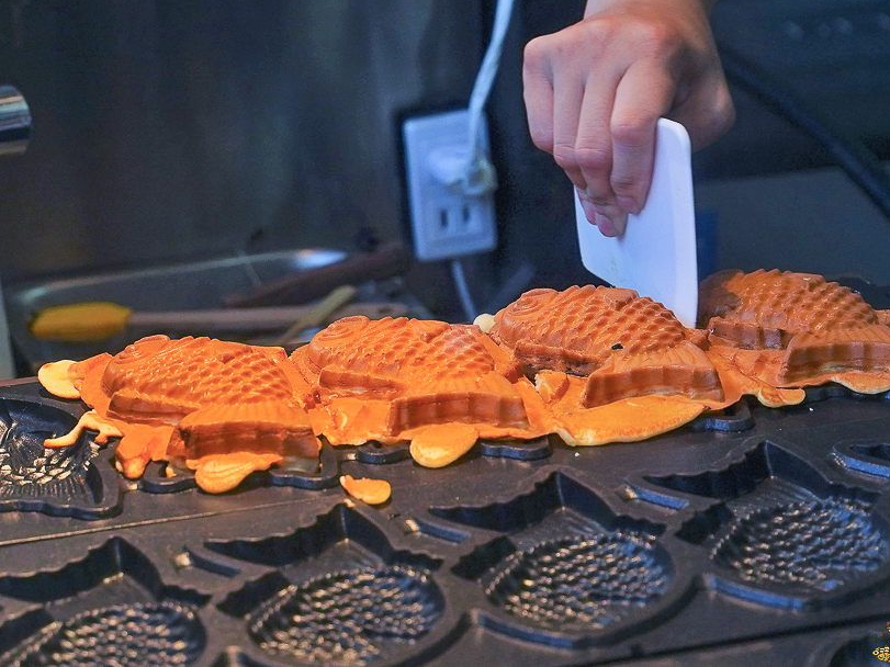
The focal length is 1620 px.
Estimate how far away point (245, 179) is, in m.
1.206
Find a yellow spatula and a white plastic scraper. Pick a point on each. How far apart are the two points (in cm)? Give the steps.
Yellow spatula: pixel (189, 320), depth ≈ 109.1 cm
White plastic scraper: pixel (653, 233), depth ≈ 85.2 cm
Gap in the image plane ≈ 29.3 cm
Depth gap = 109.1 − 85.2 = 23.9 cm
Total distance = √(gap in the image plane² + depth gap²) = √(29.3² + 23.9²) = 37.8 cm
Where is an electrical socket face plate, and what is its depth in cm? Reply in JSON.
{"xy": [436, 199], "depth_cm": 125.5}
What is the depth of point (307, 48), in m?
1.193
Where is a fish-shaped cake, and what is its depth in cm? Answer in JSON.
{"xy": [198, 408], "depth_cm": 77.2}
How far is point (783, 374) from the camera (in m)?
0.812
